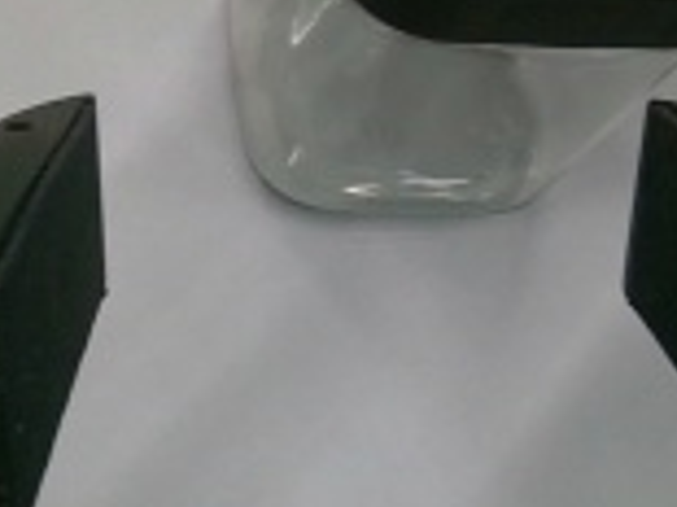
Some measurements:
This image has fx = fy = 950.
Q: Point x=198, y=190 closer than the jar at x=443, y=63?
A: no
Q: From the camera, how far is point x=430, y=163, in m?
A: ~0.188 m
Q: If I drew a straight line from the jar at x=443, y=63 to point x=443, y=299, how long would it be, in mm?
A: ~63 mm
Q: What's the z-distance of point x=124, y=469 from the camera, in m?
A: ~0.169 m
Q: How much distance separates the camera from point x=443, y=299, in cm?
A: ~20.2 cm
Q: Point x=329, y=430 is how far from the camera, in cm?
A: ~18.3 cm
